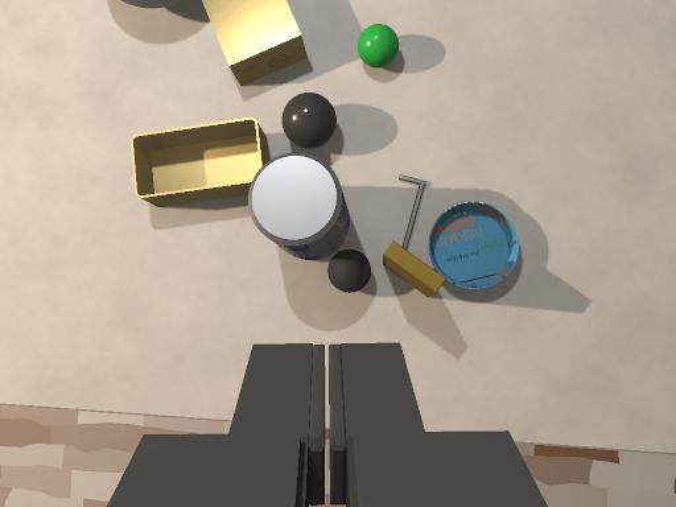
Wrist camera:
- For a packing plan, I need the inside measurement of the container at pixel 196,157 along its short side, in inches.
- ~2.2 inches
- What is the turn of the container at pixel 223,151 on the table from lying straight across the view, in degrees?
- ~7°
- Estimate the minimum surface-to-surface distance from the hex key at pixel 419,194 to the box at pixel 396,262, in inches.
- ~0.4 inches
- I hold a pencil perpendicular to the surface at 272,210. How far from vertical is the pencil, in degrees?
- ~0°
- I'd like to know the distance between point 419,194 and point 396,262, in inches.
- ~4.5 inches
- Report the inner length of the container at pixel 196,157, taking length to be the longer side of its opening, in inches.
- ~4.5 inches
